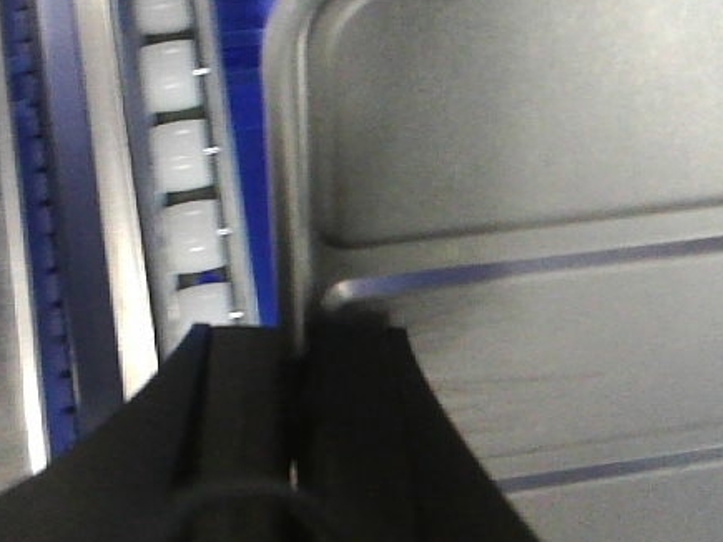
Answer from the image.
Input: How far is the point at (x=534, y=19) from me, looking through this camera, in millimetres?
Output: 121 millimetres
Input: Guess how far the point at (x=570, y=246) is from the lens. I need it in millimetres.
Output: 132 millimetres
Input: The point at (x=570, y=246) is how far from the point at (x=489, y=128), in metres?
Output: 0.024 metres
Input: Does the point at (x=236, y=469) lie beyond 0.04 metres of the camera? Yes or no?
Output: yes
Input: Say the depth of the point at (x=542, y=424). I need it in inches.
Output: 5.7 inches
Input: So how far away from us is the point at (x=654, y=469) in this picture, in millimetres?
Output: 153 millimetres
